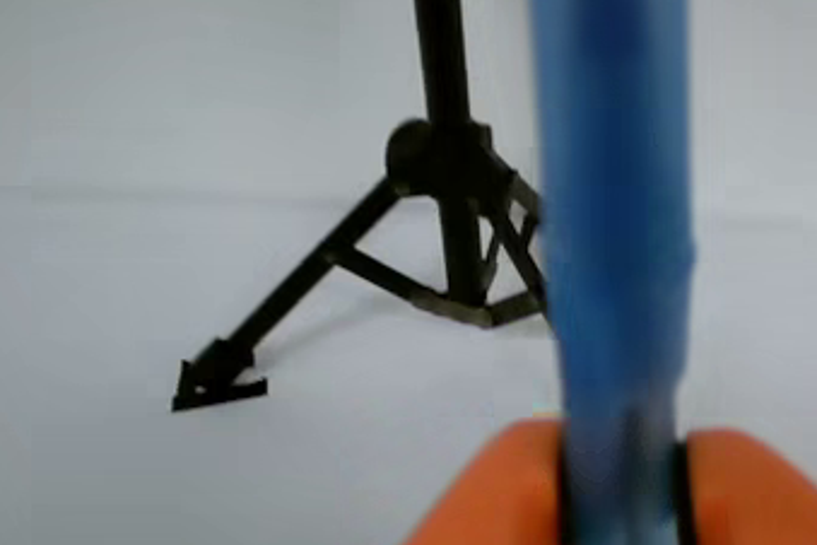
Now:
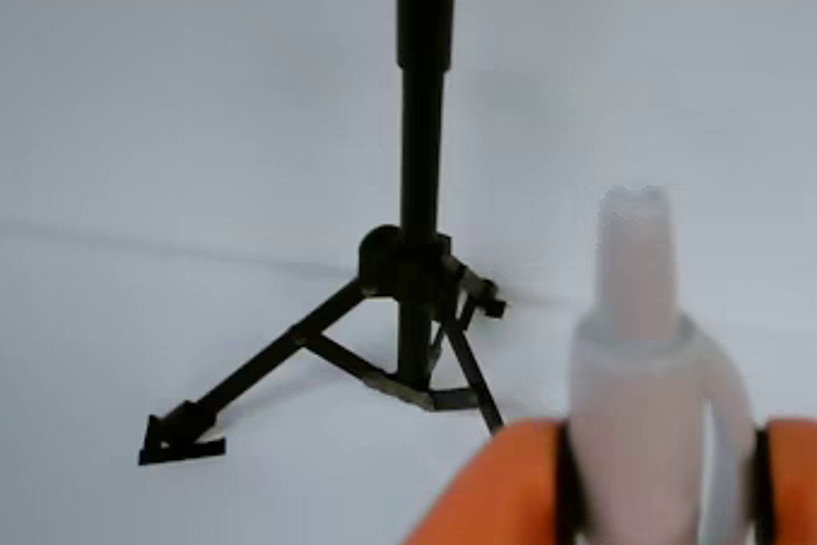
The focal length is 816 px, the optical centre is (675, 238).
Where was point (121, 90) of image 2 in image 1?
[127, 17]
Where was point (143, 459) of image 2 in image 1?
[177, 406]
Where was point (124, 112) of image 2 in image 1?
[133, 42]
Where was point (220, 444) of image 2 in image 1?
[261, 385]
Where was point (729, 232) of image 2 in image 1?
[805, 120]
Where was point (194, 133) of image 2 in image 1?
[208, 60]
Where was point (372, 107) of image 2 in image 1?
[393, 8]
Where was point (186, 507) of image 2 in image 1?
[224, 452]
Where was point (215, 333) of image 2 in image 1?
[252, 275]
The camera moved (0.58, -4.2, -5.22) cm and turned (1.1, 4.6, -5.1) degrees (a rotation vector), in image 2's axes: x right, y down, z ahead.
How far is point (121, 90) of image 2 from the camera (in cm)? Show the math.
Same point in image 1: (127, 17)
Lens distortion: small
Corrected for the turn = (127, 17) rotated by (-1.1, -4.6, 5.1) degrees = (53, -32)
Disparity in y = -32 − 90 = -122 px
Pixels from centre = -32 − 238 = -270 px
Depth = (focal length × move down − pixels from centre × move ahead) / disparity = (816 × (-4.2) − (-270) × (-5.22)) / (-122) = (-3427.2 − 1409.4) / (-122) = -4836.6 / (-122) = 39.6 cm
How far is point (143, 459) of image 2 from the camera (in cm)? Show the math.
Same point in image 1: (177, 406)
Lens distortion: small
Corrected for the turn = (177, 406) rotated by (-1.1, -4.6, 5.1) degrees = (65, 382)
Disparity in x = 65 − 143 = -78 px
Pixels from centre = 65 − 675 = -610 px
Depth = (focal length × move right − pixels from centre × move ahead) / disparity = (816 × 0.58 − (-610) × (-5.22)) / (-78) = (473.28 − 3184.2) / (-78) = -2710.92 / (-78) = 34.8 cm
